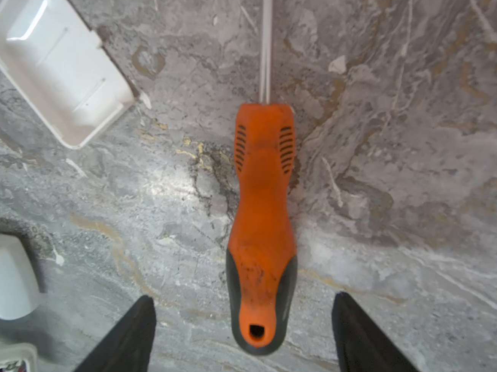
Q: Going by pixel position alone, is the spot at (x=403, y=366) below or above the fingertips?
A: below
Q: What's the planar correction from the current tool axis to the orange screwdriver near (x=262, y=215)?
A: right by 0.9 cm; up by 2.9 cm
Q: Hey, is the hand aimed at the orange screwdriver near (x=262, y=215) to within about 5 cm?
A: yes
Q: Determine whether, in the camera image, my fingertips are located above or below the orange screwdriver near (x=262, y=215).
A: below
